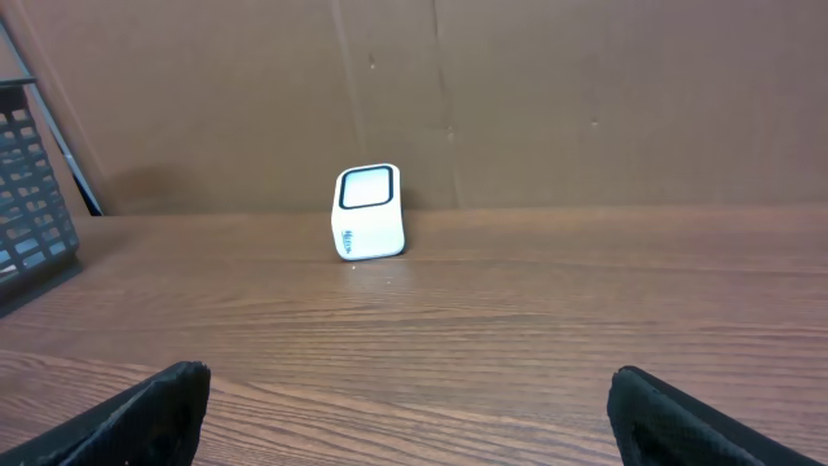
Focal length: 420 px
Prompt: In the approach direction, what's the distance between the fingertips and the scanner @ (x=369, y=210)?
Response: about 41.6 cm

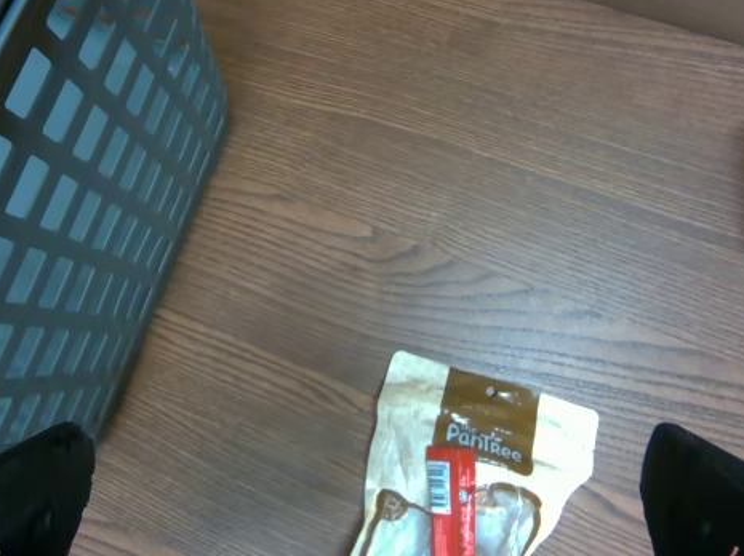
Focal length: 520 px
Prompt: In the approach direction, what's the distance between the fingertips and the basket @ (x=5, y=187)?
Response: about 11.9 cm

